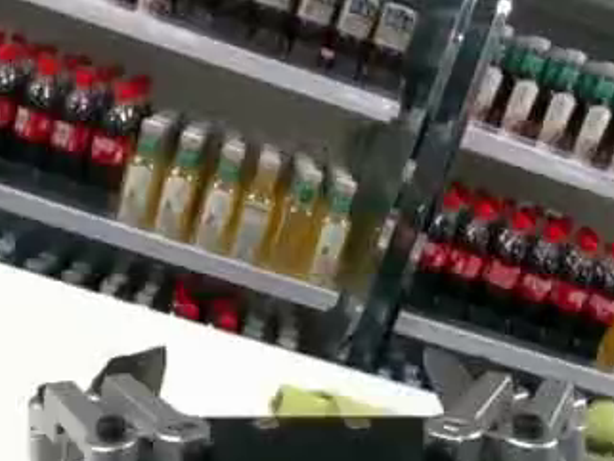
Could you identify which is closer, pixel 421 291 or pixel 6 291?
pixel 6 291

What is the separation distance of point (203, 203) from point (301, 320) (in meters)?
0.359

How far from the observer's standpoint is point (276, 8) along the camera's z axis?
1122 millimetres

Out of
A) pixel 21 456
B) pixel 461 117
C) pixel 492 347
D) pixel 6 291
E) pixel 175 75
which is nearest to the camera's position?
pixel 21 456

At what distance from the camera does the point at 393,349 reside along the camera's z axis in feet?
4.605

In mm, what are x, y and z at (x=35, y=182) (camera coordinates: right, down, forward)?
(-488, -86, 1098)

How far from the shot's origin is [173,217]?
112.9cm

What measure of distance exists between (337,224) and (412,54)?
1.114ft

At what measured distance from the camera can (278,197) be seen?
1.179 metres

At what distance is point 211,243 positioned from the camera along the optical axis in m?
1.146

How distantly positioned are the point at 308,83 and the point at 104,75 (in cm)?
40.0

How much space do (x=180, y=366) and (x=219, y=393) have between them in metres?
0.043

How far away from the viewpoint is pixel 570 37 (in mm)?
1429

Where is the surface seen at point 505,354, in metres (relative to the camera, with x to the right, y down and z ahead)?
(0.370, 0.232, 1.223)

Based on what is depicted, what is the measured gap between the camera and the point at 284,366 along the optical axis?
600 millimetres

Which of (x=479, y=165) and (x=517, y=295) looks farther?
(x=479, y=165)

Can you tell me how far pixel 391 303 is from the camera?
3.583 feet
